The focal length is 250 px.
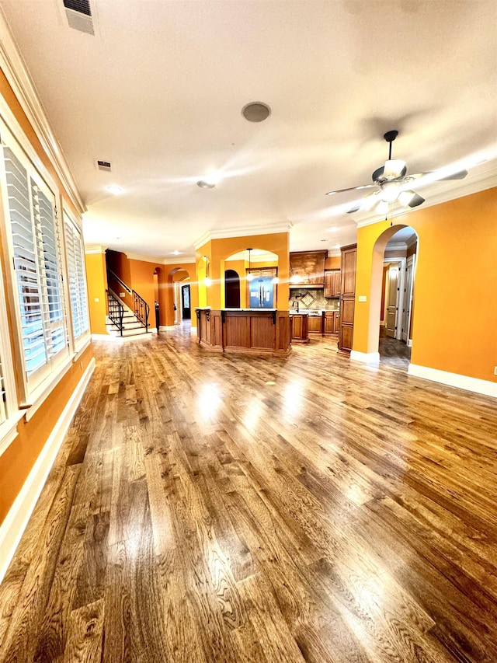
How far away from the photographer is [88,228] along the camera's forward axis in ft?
20.0

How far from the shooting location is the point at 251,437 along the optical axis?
240cm

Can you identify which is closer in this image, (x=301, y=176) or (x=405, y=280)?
(x=301, y=176)

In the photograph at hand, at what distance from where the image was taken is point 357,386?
381 cm

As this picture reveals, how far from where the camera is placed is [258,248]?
5.93m

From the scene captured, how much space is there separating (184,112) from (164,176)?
1327mm

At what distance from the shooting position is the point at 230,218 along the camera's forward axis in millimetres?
5273

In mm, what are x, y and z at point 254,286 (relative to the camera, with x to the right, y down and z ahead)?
(231, -1788, 10078)

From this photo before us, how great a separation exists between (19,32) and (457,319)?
17.3ft

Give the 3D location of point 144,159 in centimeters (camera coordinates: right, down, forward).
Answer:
(-122, -202, 298)

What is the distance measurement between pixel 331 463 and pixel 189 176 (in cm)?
372

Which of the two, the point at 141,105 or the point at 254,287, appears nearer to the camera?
the point at 141,105

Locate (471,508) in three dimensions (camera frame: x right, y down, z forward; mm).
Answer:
(1396, 1107, 1587)

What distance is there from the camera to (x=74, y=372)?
333 cm

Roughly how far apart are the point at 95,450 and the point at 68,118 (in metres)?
3.00

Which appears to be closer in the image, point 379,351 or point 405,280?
point 379,351

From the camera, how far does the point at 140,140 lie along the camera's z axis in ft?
8.59

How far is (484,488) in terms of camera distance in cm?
176

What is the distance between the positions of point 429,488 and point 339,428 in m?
0.88

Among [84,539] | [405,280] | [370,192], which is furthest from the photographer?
[405,280]

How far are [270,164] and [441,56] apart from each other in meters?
1.72

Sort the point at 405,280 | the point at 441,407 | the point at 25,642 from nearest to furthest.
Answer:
the point at 25,642 < the point at 441,407 < the point at 405,280

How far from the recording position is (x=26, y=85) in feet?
6.18
